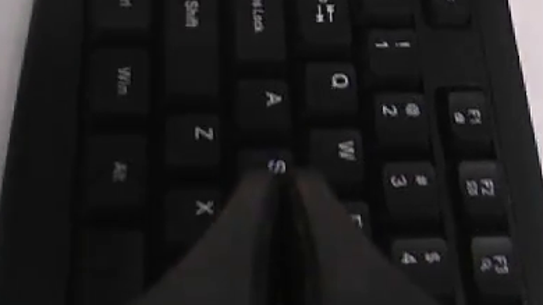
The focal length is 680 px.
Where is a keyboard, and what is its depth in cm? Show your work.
Pixel: (177, 74)
Edges: (4, 177), (537, 160)
Apparent size = sqrt((537 - 4)^2 + (177 - 160)^2) = 533 px
Actual size ≈ 14.2 cm
Distance = focal length * actual size / apparent size = 680 * 14.2 / 533 = 18.1 cm
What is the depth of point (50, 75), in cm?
18.6
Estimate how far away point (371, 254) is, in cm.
8.6
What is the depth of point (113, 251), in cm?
16.8
